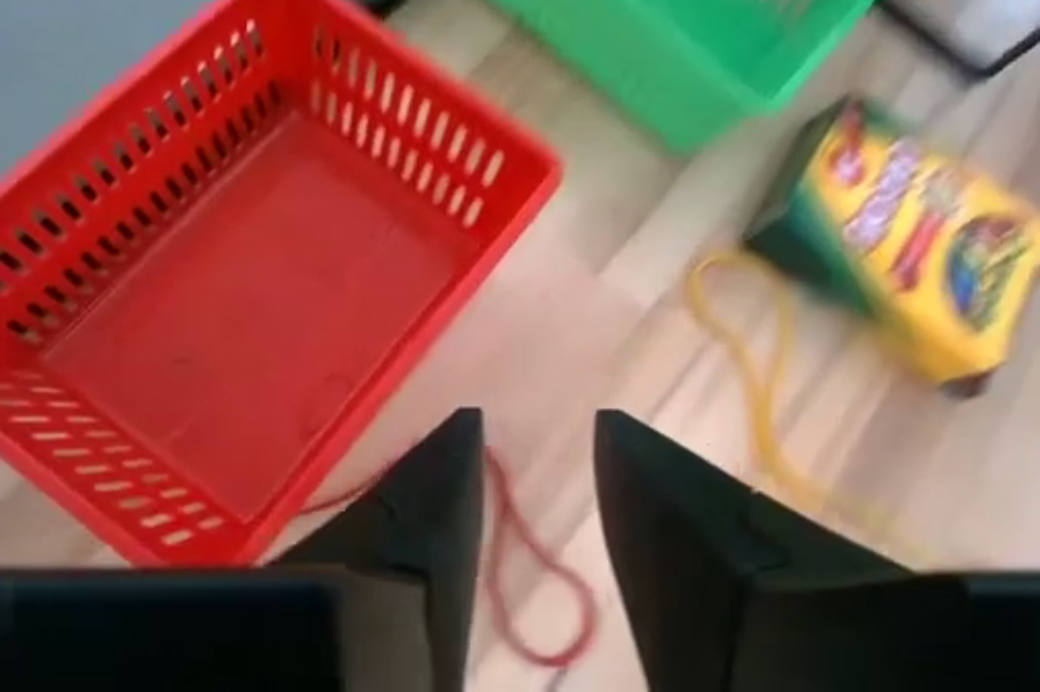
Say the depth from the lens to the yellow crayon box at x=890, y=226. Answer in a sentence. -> The yellow crayon box at x=890, y=226 sits 24.5 centimetres from the camera.
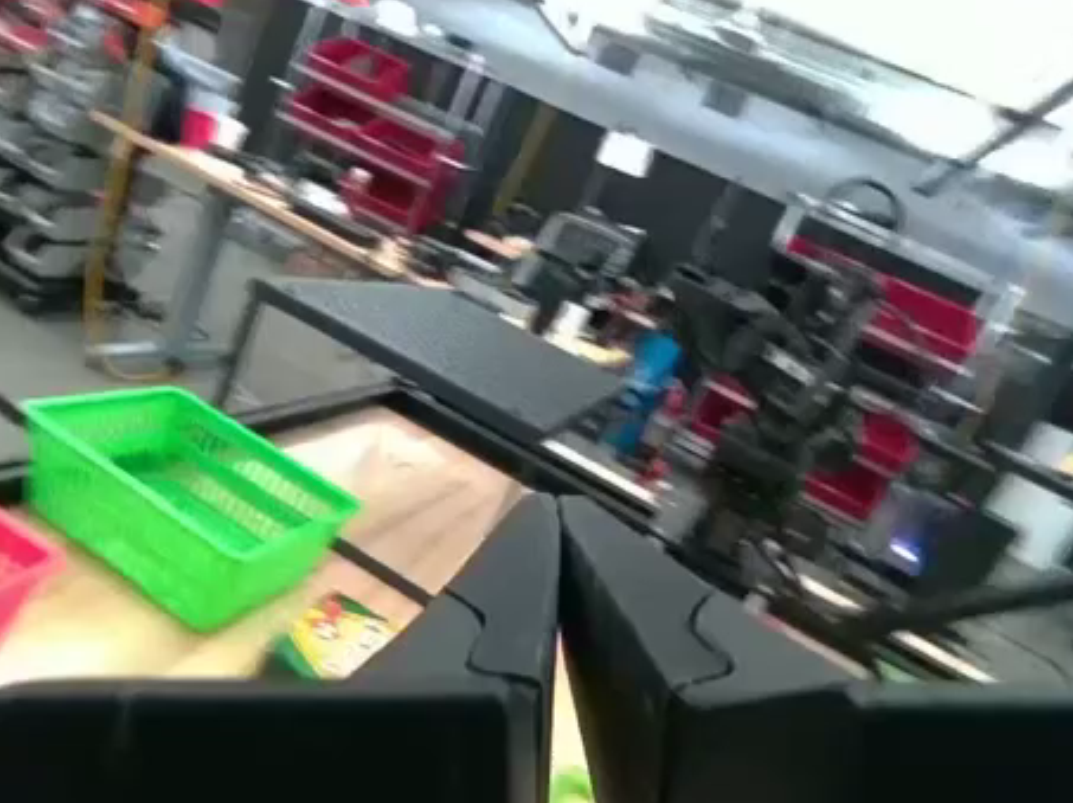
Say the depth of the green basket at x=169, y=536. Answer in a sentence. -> The green basket at x=169, y=536 sits 35.6 centimetres from the camera.
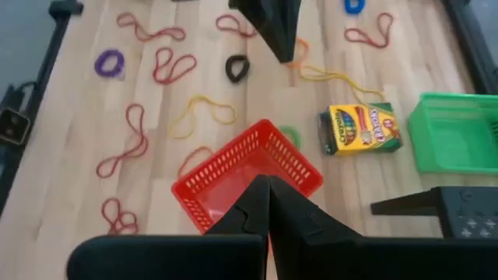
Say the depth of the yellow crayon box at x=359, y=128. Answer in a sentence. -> The yellow crayon box at x=359, y=128 sits 36.5 centimetres from the camera.
